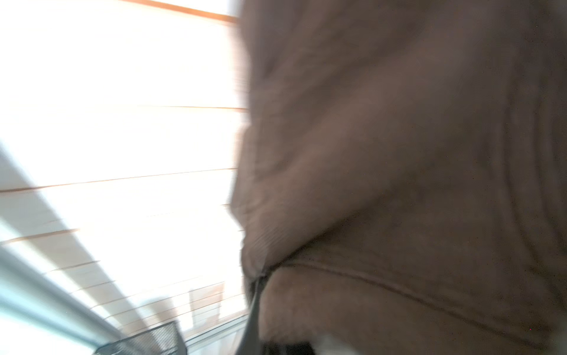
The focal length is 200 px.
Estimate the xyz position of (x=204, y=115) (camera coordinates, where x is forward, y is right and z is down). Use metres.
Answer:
(0.181, -0.060, -0.050)

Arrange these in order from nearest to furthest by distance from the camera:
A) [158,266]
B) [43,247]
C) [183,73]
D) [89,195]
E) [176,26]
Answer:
[176,26]
[183,73]
[89,195]
[43,247]
[158,266]

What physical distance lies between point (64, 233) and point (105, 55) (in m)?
0.200

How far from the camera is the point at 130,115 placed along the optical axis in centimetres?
16.0

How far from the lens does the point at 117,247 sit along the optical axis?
26.5 centimetres

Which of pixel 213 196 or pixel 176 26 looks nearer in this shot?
pixel 176 26

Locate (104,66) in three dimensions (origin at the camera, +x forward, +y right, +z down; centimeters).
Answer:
(13.4, -11.1, -6.8)

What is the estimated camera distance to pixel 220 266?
41.7 centimetres

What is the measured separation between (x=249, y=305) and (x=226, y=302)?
0.616m

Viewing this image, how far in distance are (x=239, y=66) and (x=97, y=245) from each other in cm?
26.7

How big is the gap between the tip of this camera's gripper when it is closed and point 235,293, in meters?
0.556

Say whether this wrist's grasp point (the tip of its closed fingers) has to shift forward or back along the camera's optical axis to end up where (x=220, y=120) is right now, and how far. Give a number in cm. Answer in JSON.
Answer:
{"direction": "forward", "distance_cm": 9.5}

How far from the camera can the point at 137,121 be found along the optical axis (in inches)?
6.52

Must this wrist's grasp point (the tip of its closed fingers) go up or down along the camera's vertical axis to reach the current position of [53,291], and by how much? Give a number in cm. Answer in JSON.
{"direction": "down", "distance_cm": 7.5}

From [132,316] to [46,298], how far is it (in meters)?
0.279

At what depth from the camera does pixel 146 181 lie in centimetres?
20.9

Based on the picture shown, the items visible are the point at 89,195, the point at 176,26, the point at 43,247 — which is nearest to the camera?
the point at 176,26

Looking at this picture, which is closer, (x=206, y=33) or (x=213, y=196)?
(x=206, y=33)

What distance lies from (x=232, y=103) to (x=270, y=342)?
167 mm

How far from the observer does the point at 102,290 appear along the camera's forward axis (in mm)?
324

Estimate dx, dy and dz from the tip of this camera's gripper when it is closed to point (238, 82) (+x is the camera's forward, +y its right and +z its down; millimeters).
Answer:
(76, -26, -124)

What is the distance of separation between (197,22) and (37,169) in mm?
174

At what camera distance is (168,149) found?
0.631ft

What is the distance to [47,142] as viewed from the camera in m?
0.153

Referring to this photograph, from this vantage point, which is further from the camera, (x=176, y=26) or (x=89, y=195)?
(x=89, y=195)

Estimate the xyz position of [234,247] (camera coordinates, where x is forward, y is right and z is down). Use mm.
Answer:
(381, -68, 131)

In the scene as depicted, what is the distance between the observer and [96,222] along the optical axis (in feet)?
0.732
